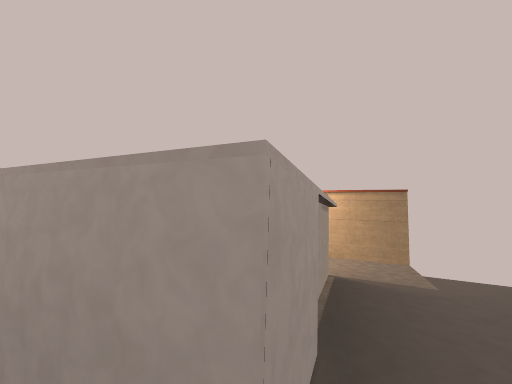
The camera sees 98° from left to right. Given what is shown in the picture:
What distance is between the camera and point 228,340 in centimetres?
136.5

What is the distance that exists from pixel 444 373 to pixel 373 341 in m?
0.94

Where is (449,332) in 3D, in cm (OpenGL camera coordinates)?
(364.2, -264.5, -415.4)

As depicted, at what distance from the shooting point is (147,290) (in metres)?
1.67

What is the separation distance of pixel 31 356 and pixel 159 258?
6.338ft

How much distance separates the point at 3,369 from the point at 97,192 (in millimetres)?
2270

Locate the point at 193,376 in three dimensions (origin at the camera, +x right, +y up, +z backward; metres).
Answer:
(-0.406, -1.199, -1.435)

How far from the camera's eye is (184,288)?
153.7cm

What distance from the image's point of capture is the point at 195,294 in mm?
1496

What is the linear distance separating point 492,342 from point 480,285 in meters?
4.85

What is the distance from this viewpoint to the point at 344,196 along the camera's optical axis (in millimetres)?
11534

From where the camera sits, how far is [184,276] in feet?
5.08

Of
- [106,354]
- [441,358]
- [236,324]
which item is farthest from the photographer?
[441,358]

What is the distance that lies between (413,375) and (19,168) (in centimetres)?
571.9

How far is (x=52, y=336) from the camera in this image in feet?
6.80

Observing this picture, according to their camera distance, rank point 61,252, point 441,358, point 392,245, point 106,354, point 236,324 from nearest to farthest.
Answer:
point 236,324, point 106,354, point 61,252, point 441,358, point 392,245

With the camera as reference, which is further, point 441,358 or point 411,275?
point 411,275

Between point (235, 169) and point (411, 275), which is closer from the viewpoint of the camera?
point (235, 169)

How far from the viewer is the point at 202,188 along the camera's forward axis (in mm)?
1568

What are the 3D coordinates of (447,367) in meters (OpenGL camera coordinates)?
(2.738, -2.509, -3.155)

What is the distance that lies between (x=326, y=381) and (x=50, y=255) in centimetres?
350.2

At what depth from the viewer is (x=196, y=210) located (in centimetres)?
156.8
